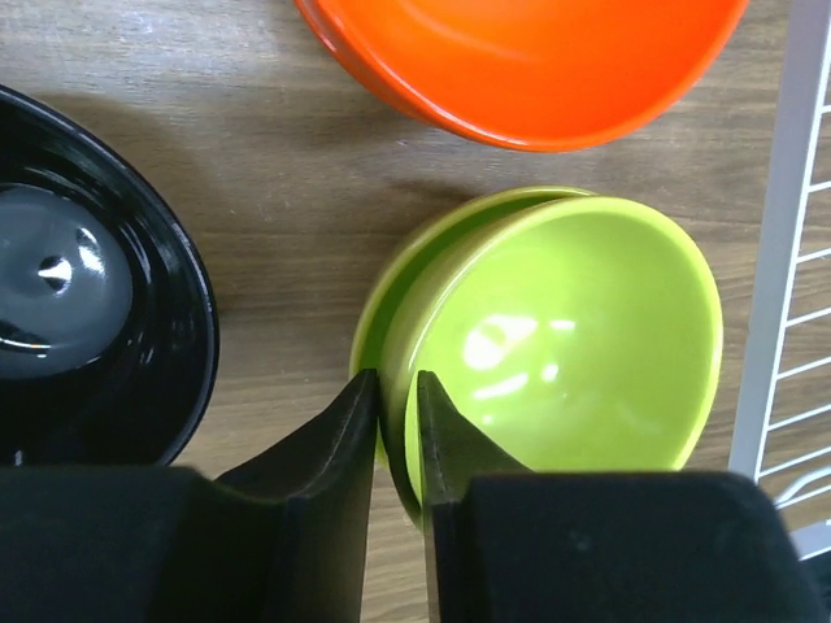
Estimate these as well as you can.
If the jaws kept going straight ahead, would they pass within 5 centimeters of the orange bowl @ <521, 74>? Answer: No.
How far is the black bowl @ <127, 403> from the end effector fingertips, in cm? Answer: 8.1 centimeters.
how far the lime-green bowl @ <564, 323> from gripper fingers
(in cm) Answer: 7.1 centimeters.
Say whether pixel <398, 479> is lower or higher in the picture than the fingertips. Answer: Lower.
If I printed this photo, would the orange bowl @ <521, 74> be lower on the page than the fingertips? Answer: No.
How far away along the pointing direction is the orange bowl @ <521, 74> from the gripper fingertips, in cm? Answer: 4.5 centimeters.
